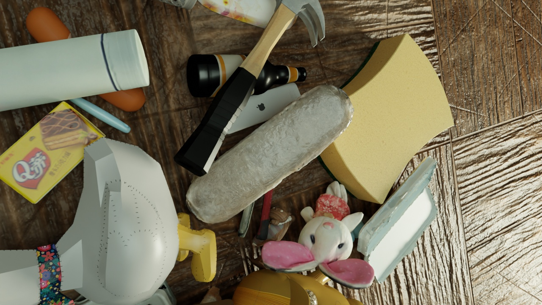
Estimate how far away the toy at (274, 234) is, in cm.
61.7
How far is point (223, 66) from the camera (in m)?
0.547
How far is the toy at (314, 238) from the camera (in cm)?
60.0
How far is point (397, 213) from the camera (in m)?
0.685
